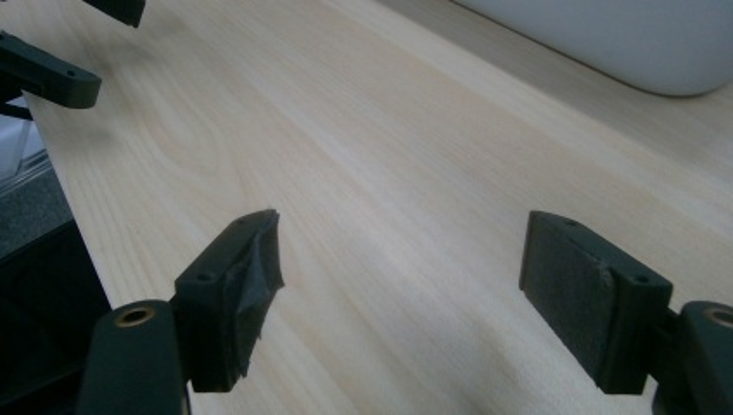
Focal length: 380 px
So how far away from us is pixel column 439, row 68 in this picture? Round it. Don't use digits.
twenty-one centimetres
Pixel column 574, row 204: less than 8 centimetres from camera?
nope
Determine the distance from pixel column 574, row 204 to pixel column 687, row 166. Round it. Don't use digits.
five centimetres
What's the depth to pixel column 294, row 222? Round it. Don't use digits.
sixteen centimetres
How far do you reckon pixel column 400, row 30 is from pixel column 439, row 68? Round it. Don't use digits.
five centimetres
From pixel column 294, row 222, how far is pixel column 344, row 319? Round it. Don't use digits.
five centimetres
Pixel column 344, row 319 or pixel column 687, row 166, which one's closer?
pixel column 344, row 319
